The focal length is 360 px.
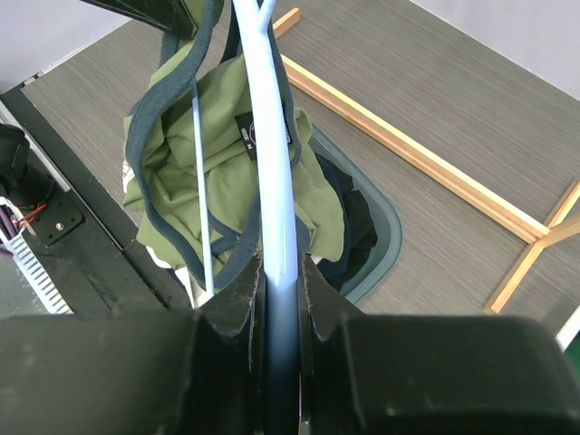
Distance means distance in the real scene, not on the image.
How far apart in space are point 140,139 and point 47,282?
416mm

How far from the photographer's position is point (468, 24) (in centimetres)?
68.0

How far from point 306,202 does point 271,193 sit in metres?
0.258

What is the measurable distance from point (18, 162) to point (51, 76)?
0.986 ft

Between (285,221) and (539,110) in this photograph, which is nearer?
(285,221)

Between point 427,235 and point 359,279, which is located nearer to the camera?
point 359,279

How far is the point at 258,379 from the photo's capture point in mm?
79

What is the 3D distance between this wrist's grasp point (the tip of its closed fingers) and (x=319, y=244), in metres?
0.225

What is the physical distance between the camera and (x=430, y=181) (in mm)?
572

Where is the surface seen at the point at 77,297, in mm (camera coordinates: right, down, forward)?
(-314, 118, 516)

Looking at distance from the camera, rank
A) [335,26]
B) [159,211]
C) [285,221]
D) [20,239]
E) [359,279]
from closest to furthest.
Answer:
[285,221]
[159,211]
[359,279]
[20,239]
[335,26]

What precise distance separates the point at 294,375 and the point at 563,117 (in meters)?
0.730

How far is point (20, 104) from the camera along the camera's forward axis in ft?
2.201

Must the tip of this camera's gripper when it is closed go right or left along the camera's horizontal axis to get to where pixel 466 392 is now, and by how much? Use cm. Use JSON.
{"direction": "right", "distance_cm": 1.7}

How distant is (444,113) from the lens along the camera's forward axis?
62.3 centimetres

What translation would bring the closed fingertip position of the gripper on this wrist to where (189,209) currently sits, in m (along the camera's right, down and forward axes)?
(-0.095, -0.025, 0.192)

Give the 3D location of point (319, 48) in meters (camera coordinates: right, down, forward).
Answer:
(0.055, -0.330, 0.691)

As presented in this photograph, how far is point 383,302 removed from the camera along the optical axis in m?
0.503

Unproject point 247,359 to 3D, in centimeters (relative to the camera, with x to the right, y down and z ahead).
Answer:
(-0.8, 2.5, 6.3)

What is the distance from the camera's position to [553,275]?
1.667ft

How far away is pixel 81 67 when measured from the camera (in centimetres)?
69.6

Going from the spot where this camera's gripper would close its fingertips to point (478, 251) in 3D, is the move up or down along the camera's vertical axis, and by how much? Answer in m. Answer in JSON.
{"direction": "down", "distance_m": 0.033}

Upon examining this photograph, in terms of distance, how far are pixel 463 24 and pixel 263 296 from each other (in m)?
0.791

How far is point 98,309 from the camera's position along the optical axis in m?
0.508

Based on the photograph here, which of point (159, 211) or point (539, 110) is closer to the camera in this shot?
point (159, 211)

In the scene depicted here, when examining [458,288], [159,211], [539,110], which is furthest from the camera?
[539,110]

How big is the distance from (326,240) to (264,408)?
0.286 meters
